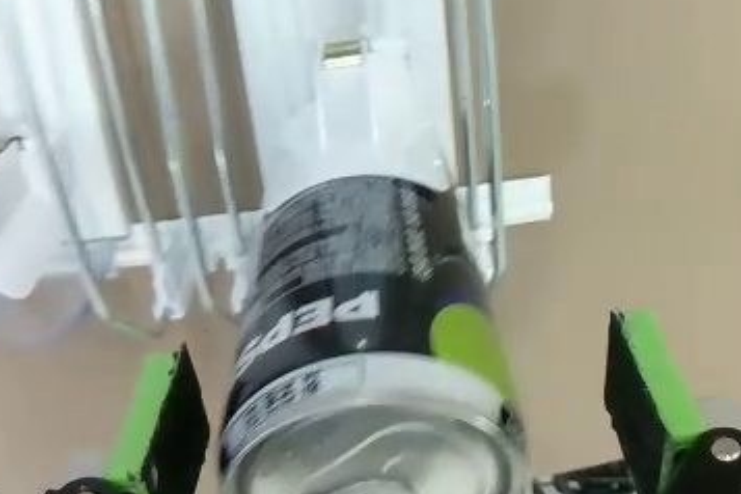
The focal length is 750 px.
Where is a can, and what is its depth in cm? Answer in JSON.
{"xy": [374, 457], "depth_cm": 11.6}
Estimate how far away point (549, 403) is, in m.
0.304
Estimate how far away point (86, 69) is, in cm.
23.1
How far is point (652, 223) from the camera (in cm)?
27.3
